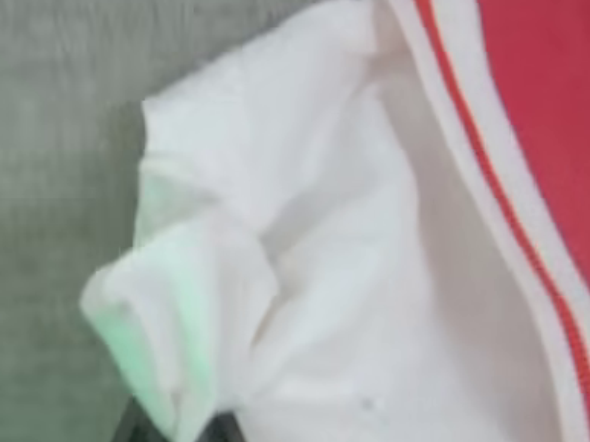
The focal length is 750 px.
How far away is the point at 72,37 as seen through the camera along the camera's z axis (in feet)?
0.42

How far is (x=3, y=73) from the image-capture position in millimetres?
123

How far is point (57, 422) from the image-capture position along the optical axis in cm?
11.7

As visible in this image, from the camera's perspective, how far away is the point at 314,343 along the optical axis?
0.12m

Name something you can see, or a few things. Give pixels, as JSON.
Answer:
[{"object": "white sleeve", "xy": [287, 310]}]
